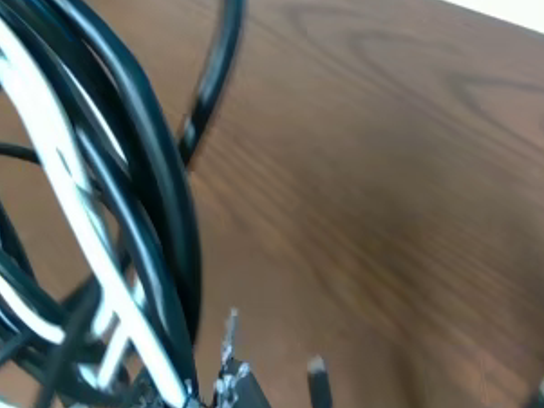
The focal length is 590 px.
The spot at pixel <441, 185> from the spot at pixel <463, 345>, distance, in mm?
=> It's about 138 millimetres.
Judge whether the spot at pixel <55, 278> lies more than 600 millimetres away from the camera. Return a boolean.
=> false
Identify the one closer to the camera: the spot at pixel <441, 185> or the spot at pixel <291, 102>.
=> The spot at pixel <441, 185>, by the look of it.
Not the pixel distance, the real one: how far is the spot at pixel <55, 278> from the spot at pixel <297, 134>, in mm?
=> About 247 millimetres apart.
